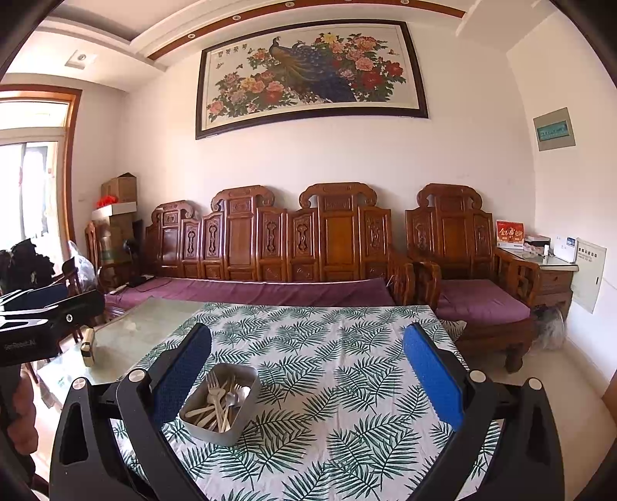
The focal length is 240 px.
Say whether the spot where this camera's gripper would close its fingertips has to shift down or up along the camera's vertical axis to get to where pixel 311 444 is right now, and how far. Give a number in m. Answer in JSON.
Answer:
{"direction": "down", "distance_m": 0.307}

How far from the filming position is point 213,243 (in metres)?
1.71

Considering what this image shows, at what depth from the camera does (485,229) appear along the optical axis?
4.325 feet

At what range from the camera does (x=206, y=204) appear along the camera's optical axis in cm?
174.9

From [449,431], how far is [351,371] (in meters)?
0.30

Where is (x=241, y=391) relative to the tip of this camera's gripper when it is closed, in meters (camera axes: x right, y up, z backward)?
(-0.144, -0.252, -0.322)

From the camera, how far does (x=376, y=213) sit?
1.48 metres

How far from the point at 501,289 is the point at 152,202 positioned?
2.88 m

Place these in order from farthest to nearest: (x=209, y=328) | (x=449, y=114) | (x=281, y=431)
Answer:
(x=449, y=114) → (x=209, y=328) → (x=281, y=431)

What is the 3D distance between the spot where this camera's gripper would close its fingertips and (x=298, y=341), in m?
0.62

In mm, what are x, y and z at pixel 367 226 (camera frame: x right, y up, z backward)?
(393, 217, -1496)

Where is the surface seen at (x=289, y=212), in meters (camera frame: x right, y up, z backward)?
(-0.123, 0.328, -1.599)

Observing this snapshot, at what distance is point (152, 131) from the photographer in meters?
1.68

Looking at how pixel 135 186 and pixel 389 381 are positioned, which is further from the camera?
pixel 135 186

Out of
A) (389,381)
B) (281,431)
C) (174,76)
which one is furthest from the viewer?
(174,76)

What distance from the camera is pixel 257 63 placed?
4.515 ft

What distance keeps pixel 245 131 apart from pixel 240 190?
0.47 meters

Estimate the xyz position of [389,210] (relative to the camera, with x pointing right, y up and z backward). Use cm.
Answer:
(53.7, 32.2, -146.6)

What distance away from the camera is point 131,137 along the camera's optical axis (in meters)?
1.74

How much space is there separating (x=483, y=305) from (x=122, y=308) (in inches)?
86.49

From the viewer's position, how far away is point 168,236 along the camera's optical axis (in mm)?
1800

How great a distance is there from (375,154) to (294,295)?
41.88 inches

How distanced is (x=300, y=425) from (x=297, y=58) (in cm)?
208.8

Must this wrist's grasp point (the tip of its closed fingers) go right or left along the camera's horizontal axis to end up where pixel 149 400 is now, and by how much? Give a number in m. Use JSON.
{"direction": "left", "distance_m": 0.056}

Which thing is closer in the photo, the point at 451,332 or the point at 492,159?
the point at 451,332

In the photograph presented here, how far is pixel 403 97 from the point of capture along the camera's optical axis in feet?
4.21

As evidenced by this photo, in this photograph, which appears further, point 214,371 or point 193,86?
point 193,86
